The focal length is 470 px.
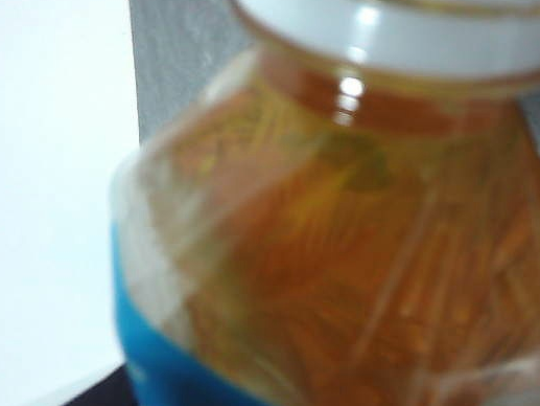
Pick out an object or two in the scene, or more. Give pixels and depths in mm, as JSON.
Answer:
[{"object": "bottle", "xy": [352, 265], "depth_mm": 186}, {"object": "ridged cap", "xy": [414, 13], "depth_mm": 213}]

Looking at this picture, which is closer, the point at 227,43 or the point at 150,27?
the point at 227,43

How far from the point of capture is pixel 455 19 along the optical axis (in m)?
0.200

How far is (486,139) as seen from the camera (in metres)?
0.199

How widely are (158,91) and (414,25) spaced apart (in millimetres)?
454

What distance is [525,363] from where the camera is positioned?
170mm

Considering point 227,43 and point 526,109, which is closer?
point 526,109

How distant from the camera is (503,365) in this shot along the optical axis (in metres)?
0.171

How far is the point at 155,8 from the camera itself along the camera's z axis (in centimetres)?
53.0

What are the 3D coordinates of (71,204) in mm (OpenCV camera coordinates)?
(-277, 2, 685)

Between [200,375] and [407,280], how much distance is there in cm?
10.1

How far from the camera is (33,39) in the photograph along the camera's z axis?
552 millimetres

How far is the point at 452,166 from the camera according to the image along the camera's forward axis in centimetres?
20.2

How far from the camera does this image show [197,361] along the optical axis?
0.346 feet

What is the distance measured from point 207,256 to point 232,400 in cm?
9.6

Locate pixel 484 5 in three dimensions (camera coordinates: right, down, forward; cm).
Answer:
(8.8, -8.1, 19.1)

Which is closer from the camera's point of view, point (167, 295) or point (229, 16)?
point (167, 295)

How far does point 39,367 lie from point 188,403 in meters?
0.797
